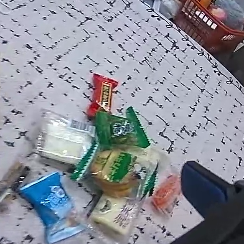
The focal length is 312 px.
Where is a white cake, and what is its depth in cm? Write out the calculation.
Position in the image: (63, 141)
Edges: (41, 132), (89, 147)
Span in pixels = sqrt((89 - 41)**2 + (147 - 132)**2) = 50 px
Actual span ~ 5.3 cm
Distance = focal length * actual span / span in pixels = 312 * 5.3 / 50 = 33.1 cm
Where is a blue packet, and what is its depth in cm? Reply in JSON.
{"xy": [54, 202], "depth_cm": 27.7}
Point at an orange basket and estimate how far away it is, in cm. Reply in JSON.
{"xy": [212, 20], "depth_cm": 51.9}
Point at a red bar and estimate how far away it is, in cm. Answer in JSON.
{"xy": [102, 93], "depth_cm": 38.3}
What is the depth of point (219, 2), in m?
0.616
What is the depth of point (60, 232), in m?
0.273
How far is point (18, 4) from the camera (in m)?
0.449
